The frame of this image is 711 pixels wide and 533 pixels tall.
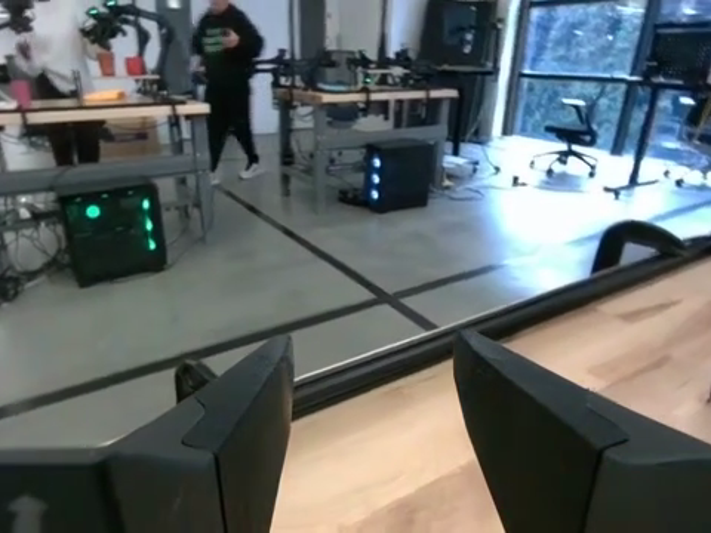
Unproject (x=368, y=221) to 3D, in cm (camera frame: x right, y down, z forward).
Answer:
(8.5, -32.9, 353.8)

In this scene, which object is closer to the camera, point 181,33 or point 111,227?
point 111,227

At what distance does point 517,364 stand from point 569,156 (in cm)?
570.9

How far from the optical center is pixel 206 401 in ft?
0.23

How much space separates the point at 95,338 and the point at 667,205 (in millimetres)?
4289

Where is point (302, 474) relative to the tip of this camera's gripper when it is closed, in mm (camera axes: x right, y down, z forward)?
(-38, 116, 200)

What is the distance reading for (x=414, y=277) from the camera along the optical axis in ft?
8.73

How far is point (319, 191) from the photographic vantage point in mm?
3597

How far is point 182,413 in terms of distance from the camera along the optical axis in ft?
0.22

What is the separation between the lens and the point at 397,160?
357.1 centimetres

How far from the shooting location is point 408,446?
1.108 ft

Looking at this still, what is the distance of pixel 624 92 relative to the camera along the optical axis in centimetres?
497.7

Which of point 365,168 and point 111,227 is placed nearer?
point 111,227

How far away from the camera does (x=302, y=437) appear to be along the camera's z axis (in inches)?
13.40

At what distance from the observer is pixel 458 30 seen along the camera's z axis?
4306mm

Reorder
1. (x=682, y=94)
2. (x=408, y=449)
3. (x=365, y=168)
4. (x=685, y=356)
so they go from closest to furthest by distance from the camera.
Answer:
(x=408, y=449) → (x=685, y=356) → (x=365, y=168) → (x=682, y=94)

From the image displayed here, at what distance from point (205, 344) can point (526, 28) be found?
17.476 ft

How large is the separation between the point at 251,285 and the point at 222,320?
387mm

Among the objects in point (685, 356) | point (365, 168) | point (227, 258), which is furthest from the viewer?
point (365, 168)

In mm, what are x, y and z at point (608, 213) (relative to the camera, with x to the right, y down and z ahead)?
(1939, -403, 3801)

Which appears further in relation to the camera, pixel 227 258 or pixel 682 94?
pixel 682 94

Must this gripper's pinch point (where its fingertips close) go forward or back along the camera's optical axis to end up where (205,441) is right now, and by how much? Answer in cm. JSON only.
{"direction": "back", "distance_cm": 5.1}

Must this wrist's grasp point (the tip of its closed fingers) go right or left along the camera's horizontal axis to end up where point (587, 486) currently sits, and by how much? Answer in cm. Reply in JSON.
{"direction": "right", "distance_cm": 2.6}

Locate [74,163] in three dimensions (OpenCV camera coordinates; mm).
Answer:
(-1631, -597, 2684)

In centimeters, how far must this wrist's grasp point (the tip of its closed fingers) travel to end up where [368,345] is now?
194.5

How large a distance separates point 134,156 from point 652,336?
9.851 feet

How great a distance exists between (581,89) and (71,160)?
4.99 metres
